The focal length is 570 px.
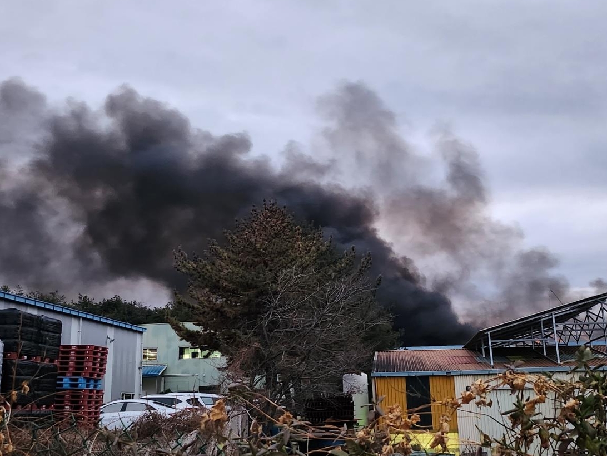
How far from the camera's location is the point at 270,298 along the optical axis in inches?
984

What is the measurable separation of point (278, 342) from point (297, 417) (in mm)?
19956

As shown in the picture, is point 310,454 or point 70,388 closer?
point 310,454

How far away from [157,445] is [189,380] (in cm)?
4467

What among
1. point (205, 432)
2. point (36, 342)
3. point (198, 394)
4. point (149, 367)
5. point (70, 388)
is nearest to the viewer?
point (205, 432)

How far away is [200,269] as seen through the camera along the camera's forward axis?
1062 inches

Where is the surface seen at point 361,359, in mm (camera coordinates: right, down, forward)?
(2562, 5877, 25461)

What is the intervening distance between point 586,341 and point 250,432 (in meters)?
31.7

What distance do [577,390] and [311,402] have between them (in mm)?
23369

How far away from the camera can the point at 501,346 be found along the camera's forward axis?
27.3 meters

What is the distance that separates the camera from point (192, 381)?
44914mm

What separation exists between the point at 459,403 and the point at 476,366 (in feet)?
78.6

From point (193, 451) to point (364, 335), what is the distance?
1243 inches

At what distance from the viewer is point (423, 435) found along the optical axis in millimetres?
2217

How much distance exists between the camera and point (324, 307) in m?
23.9

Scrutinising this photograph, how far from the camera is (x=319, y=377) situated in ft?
68.2

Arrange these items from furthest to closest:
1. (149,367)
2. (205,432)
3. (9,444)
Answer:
(149,367) > (9,444) > (205,432)

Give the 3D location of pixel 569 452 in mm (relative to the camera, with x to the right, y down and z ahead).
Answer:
(953, 804, 2048)

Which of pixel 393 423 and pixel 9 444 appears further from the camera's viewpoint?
pixel 9 444

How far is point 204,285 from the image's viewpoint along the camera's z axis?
27.2 meters

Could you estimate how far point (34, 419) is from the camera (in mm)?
3890

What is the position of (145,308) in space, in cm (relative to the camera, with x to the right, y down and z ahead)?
(-1957, 997, 7111)
